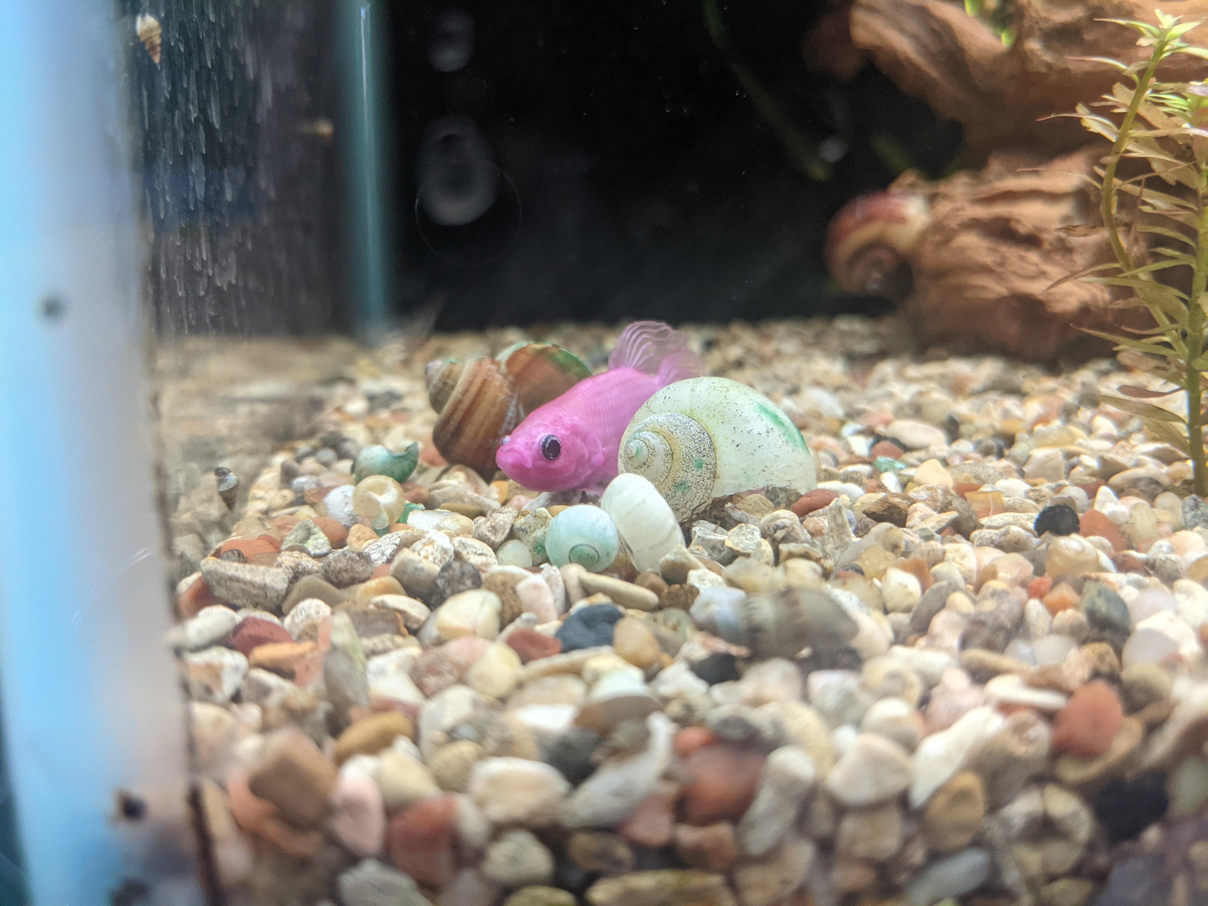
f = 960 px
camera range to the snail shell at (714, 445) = 14.0 centimeters
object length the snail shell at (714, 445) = 2.7 centimeters
